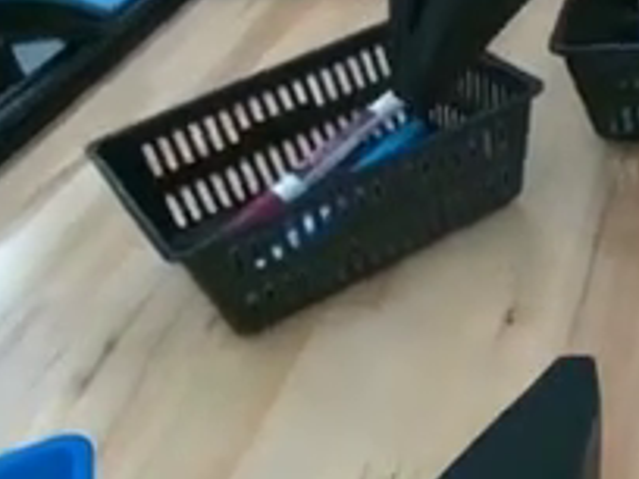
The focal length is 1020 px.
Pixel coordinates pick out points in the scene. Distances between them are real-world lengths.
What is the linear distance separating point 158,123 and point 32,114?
0.173 meters

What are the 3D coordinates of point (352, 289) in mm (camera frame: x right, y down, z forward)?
(14, 19, 403)

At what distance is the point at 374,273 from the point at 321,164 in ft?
0.195

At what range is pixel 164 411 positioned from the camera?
0.377 meters

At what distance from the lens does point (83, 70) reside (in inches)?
24.69

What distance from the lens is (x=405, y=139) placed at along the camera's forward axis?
1.467ft

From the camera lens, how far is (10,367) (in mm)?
424

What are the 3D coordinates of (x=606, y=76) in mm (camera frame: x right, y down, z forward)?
(117, -67, 403)

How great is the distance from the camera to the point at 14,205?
1.750 ft

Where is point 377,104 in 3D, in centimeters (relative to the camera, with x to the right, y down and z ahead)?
(2.7, -6.0, 45.8)

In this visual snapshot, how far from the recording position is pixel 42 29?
65.6cm

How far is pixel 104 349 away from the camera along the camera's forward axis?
417 millimetres

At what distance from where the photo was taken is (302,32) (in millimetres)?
622

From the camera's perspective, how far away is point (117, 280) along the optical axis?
1.489 feet
